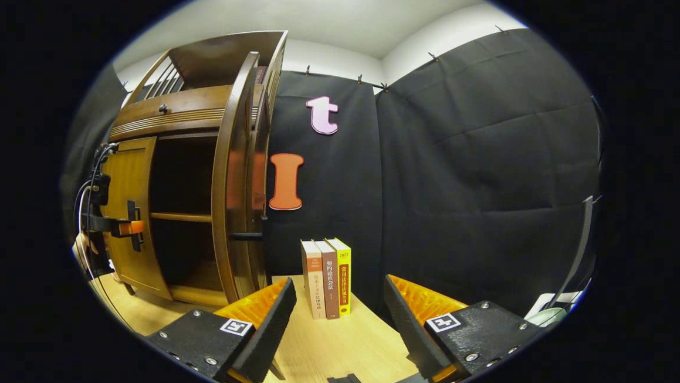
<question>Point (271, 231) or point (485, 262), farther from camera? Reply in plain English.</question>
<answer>The more distant is point (271, 231).</answer>
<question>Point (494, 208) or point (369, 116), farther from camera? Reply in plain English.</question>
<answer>The more distant is point (369, 116).</answer>
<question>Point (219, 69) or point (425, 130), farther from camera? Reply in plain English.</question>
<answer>The more distant is point (425, 130).</answer>
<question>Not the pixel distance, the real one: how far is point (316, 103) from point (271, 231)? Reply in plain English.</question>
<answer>98.0 centimeters</answer>
